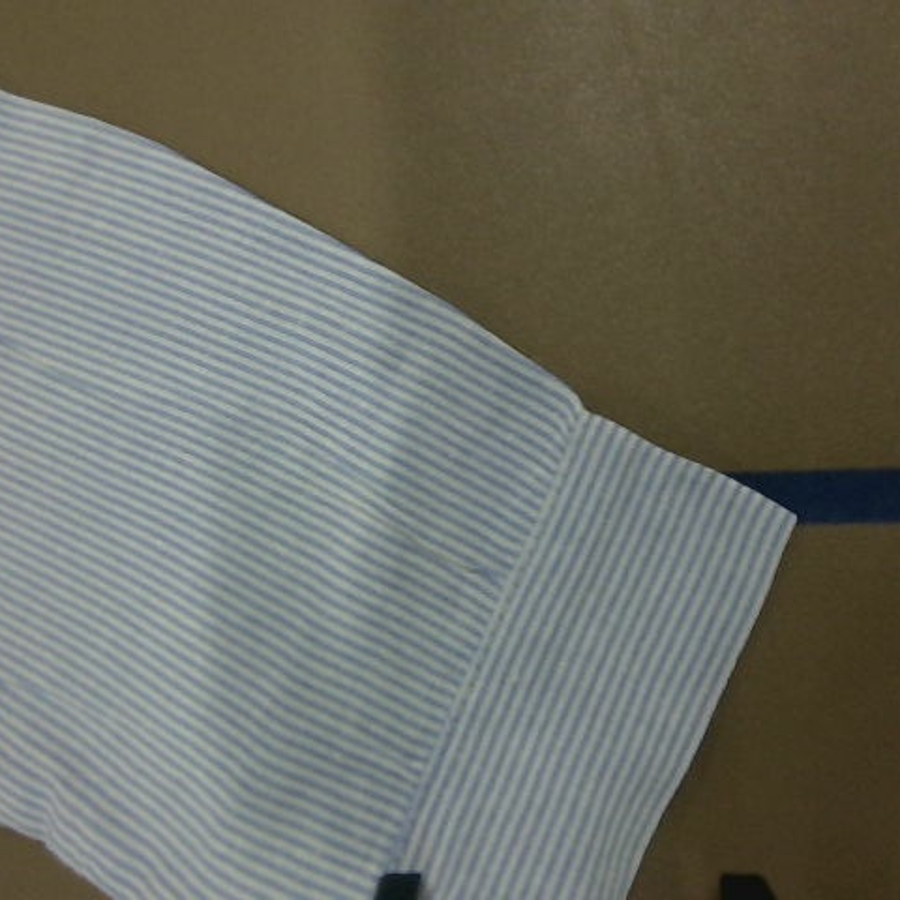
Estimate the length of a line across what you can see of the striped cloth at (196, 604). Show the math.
Real span ~ 13.7 cm
Opposite edges: (70, 865), (364, 259)
Span in pixels = sqrt((364 - 70)**2 + (865 - 259)**2) = 674 px
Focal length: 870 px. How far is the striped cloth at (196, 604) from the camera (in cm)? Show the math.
Distance from the camera = focal length * real span / span in pixels = 870 * 13.7 / 674 = 17.7 cm
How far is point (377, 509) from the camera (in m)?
0.170
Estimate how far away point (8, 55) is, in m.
0.191
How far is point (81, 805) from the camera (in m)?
0.176
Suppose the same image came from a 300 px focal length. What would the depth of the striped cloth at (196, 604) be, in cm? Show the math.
Distance from the camera = focal length * real span / span in pixels = 300 * 13.7 / 674 = 6.1 cm
